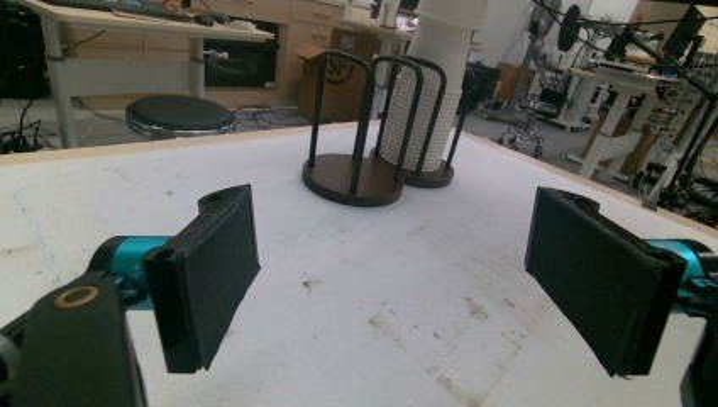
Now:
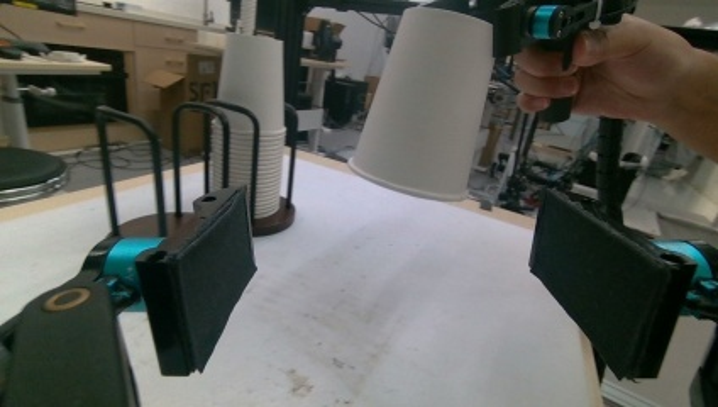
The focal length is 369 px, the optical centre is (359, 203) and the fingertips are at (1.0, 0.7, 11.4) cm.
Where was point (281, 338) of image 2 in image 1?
[456, 271]
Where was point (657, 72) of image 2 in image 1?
out of view
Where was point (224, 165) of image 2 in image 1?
[409, 116]
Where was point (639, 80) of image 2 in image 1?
out of view
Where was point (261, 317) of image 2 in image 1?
[435, 251]
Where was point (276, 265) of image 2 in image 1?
[442, 214]
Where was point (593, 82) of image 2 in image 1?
out of view
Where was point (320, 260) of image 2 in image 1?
[481, 218]
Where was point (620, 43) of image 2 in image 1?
out of view
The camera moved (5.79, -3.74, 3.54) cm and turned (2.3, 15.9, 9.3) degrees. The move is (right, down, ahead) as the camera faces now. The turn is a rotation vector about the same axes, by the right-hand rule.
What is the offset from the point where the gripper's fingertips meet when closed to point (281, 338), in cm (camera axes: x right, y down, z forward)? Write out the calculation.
Same point in image 1: (456, 271)
Lens distortion: small
Without the rotation = (456, 271) rotated by (-2.3, -15.9, -9.3) degrees = (363, 276)
Disparity in x = 363 - 281 = 82 px
Pixels from centre = 363 - 359 = 4 px
Depth = (focal length * move right - pixels from centre * move ahead) / disparity = (369 * 5.79 - 4 * 3.54) / 82 = (2136.51 - 14.16) / 82 = 2122.35 / 82 = 25.9 cm
Right of the camera = (x - centre x) * depth / focal length = (281 - 359) * 25.9 / 369 = -5.5 cm
Down from the camera = (y - centre y) * depth / focal length = (338 - 203) * 25.9 / 369 = 9.5 cm
Offset = (right, down, depth) - fingertips = (-5.5, 9.5, 25.9) - (1.0, 0.7, 11.4) = (-6.5, 8.8, 14.5) cm
Would the fingertips close on that exact spot? no
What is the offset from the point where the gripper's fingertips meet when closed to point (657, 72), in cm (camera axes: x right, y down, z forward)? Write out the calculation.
Same point in image 1: out of view, so can't triangulate
Depth: about 24.5 cm
Right of the camera: about 20.1 cm
Down from the camera: about -8.8 cm
Offset = (right, down, depth) - fingertips = (20.1, -8.8, 24.5) - (1.0, 0.7, 11.4) = (19.1, -9.5, 13.1) cm
Would the fingertips close on that exact spot? no
